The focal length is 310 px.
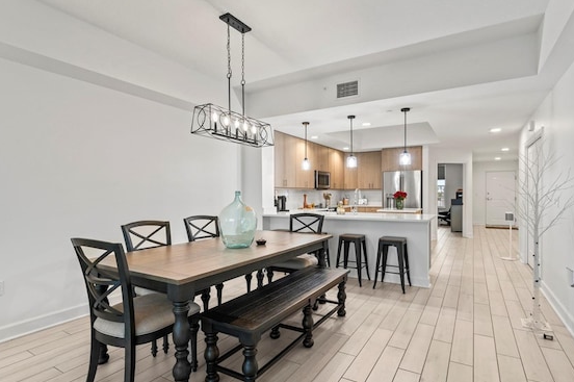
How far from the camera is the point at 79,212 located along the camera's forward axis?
3.22 m

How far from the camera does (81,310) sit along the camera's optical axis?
3.24m

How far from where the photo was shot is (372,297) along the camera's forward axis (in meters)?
3.64

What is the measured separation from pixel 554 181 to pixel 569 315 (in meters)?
1.42

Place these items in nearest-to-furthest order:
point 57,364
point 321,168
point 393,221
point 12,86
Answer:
1. point 57,364
2. point 12,86
3. point 393,221
4. point 321,168

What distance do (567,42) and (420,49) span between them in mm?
1284

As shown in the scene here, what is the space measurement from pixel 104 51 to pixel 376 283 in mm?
4179

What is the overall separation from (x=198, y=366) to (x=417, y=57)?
12.3ft

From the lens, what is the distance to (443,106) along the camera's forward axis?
4.10 metres

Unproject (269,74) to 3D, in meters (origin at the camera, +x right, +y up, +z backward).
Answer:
(-0.22, 1.51, -4.02)

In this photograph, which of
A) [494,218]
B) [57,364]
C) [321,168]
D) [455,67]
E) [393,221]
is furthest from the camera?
[494,218]

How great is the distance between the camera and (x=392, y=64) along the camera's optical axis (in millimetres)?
3682

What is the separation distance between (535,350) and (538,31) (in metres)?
2.84

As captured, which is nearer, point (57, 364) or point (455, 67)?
point (57, 364)

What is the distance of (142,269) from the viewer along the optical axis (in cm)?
195

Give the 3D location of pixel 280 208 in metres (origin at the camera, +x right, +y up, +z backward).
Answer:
(-0.13, -0.36, -6.31)

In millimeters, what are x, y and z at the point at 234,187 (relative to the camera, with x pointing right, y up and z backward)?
(-856, 49, -5081)

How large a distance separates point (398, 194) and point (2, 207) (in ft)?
18.0

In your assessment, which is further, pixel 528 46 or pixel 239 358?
pixel 528 46

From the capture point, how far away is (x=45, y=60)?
2.78 meters

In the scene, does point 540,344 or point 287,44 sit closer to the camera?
point 540,344

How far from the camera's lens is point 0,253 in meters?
2.71

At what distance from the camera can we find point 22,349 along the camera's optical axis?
101 inches
